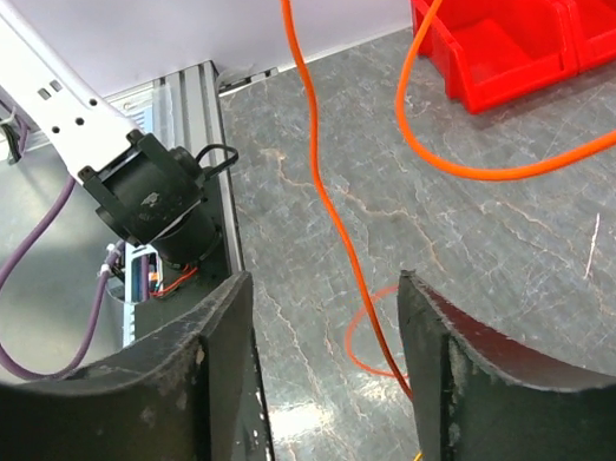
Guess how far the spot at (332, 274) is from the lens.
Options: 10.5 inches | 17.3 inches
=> 17.3 inches
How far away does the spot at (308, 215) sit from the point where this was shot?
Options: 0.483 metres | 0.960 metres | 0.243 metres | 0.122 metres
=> 0.483 metres
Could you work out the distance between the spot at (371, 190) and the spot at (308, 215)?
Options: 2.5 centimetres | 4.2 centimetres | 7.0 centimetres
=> 7.0 centimetres
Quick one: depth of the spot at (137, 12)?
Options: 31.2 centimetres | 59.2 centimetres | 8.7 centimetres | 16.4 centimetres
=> 59.2 centimetres
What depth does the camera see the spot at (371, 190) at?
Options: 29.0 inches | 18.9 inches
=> 18.9 inches
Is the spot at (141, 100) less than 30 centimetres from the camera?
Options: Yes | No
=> No
